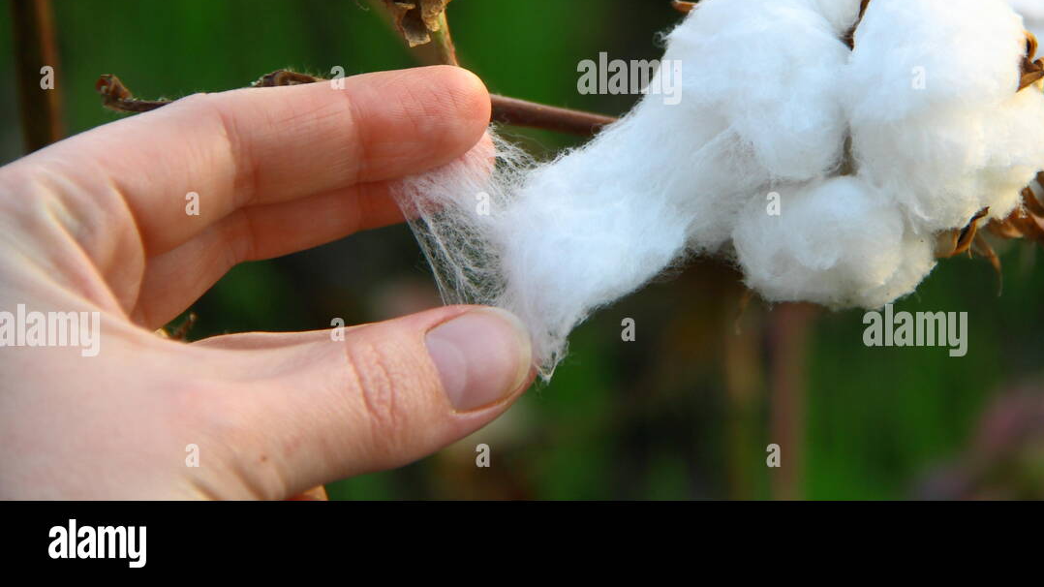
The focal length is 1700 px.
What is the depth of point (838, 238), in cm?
26.2
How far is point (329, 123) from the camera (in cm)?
29.0
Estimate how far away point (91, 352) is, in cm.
24.7
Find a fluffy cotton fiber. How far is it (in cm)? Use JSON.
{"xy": [767, 147], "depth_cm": 26.6}
